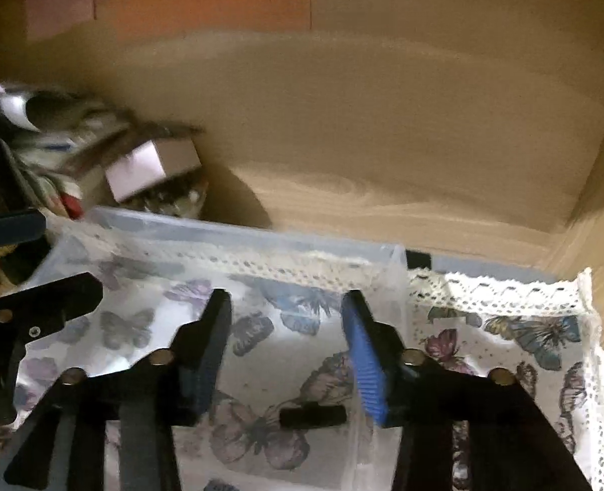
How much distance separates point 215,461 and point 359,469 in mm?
93

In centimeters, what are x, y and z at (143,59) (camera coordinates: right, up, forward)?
(-16.1, 18.8, 24.5)

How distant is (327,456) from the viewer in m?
0.168

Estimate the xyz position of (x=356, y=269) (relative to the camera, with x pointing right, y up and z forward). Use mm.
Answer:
(50, -22, 279)

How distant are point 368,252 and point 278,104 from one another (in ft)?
0.516

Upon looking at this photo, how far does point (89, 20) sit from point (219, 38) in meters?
0.172

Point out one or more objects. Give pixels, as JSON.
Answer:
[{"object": "butterfly-print lace-edged cloth", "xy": [519, 333]}]

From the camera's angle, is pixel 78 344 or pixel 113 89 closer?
pixel 78 344

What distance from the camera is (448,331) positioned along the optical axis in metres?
0.238

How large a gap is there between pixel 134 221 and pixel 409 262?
252 millimetres

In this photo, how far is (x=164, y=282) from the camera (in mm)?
266

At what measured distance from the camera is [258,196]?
336 mm

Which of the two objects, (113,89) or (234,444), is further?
(113,89)

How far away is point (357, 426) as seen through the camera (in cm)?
18.4

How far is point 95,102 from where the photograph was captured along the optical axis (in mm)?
273

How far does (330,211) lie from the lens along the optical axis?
0.332 m

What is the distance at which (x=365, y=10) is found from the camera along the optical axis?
190 millimetres

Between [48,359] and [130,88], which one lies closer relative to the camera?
[48,359]
